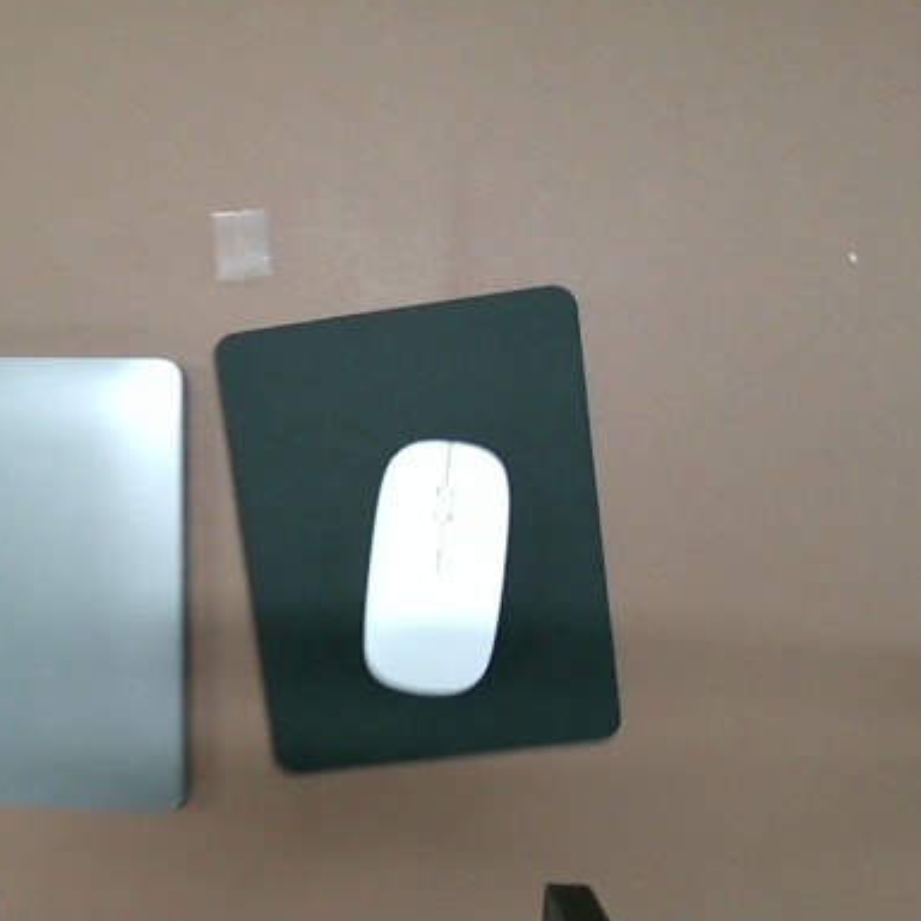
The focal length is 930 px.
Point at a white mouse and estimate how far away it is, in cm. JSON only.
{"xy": [442, 514], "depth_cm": 42.0}
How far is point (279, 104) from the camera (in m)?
0.406
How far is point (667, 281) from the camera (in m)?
0.404
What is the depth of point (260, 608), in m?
0.435
